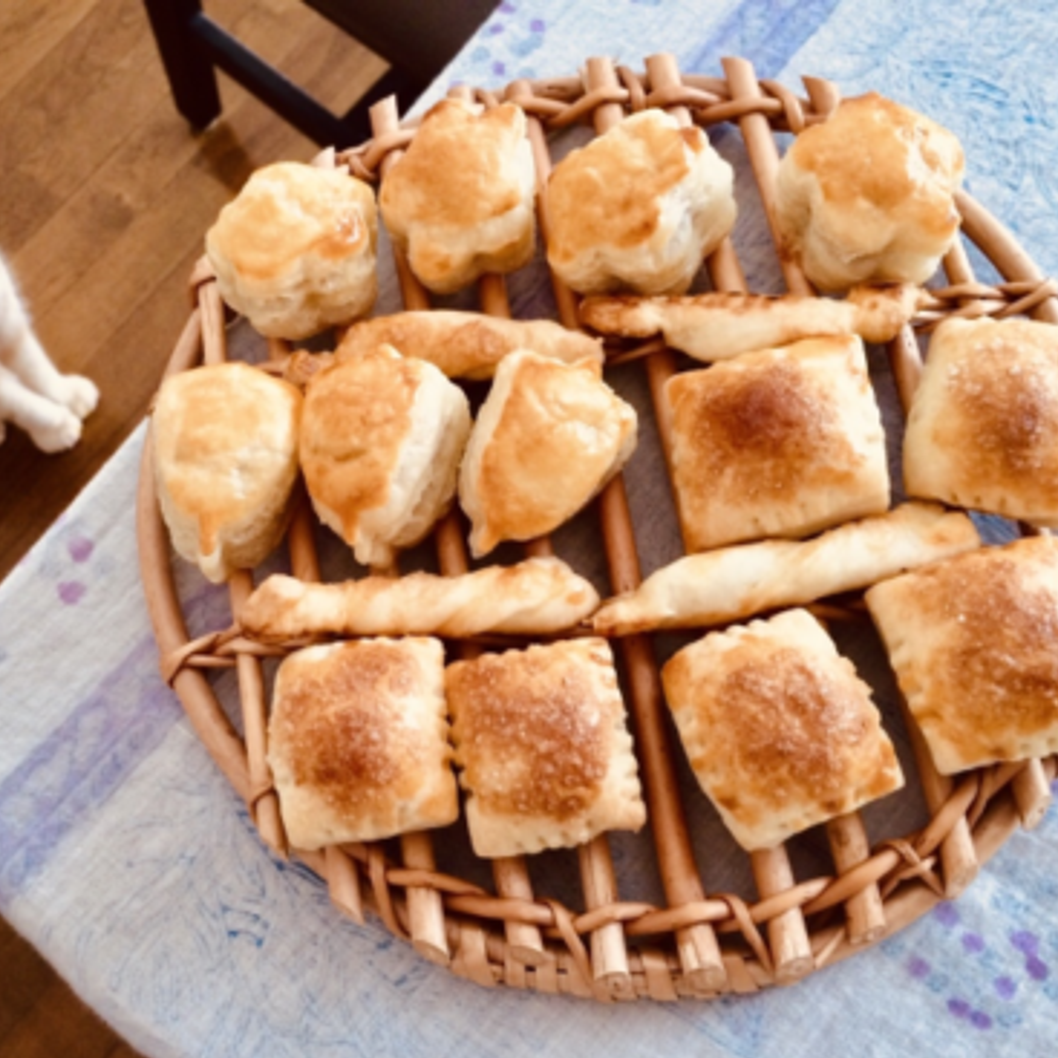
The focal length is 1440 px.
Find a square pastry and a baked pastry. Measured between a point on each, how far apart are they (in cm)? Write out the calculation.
Square pastry: at (779, 727), depth ~ 44.4 cm
Baked pastry: at (788, 572), depth ~ 46.7 cm
Offset across the image ~ 4.8 cm
Depth offset = 46.7 - 44.4 = 2.3 cm
Distance = sqrt(offset across the image**2 + depth offset**2) = sqrt(4.8**2 + 2.3**2) = 5.3 cm
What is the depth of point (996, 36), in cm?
56.8
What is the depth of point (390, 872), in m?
0.466
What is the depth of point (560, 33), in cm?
60.2
